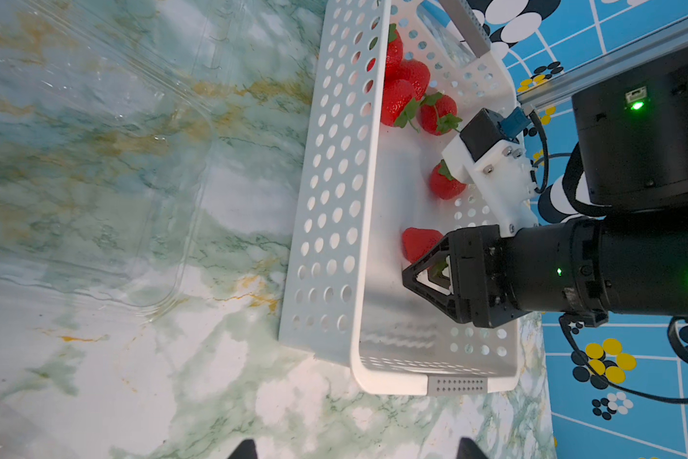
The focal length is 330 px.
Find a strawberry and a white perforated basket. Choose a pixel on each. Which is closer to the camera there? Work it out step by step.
Strawberry: pixel (443, 192), depth ≈ 34.6 cm
White perforated basket: pixel (352, 316), depth ≈ 15.9 cm
Comparison: 15.9 < 34.6
Answer: white perforated basket
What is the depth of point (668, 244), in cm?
15.9
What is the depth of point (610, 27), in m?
0.508
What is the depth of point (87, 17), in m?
0.159
